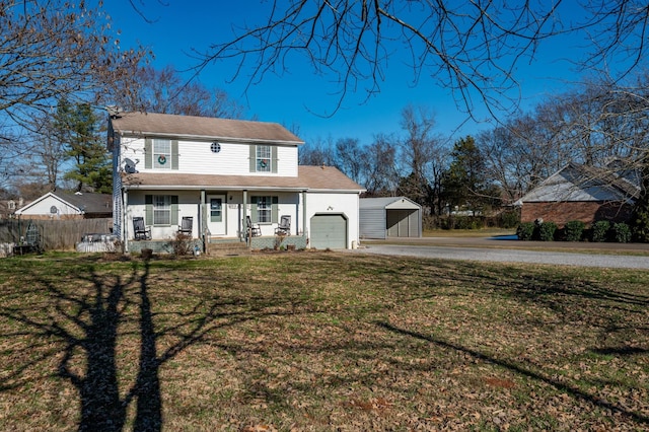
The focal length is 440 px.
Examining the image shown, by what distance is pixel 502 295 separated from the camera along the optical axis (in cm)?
944

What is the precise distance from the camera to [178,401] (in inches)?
163

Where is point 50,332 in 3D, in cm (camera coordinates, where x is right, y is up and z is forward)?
(-382, -162, 615)

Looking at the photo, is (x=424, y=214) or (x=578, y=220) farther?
(x=424, y=214)

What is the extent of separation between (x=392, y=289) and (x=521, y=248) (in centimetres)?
1377

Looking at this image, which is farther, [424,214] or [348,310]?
[424,214]

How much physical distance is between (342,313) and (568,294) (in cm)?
531

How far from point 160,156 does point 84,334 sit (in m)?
13.8

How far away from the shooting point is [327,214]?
22.5 m

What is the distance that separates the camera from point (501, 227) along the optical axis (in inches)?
1693

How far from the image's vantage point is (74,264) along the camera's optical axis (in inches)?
523

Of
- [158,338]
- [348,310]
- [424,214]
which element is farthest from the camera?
[424,214]

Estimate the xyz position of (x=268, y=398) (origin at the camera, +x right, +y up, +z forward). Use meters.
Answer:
(-0.54, -1.76, 4.26)

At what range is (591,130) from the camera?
4938 mm

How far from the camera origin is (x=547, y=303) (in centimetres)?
864

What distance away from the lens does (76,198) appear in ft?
118

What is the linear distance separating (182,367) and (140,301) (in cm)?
358

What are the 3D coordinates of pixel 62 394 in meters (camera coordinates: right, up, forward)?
(-2.53, -1.73, 4.26)

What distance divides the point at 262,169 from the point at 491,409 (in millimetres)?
18197

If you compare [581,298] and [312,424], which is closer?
[312,424]

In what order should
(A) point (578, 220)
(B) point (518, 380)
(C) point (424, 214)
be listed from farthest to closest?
1. (C) point (424, 214)
2. (A) point (578, 220)
3. (B) point (518, 380)

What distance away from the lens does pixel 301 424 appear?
3.75 meters

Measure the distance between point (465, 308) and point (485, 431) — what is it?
183 inches
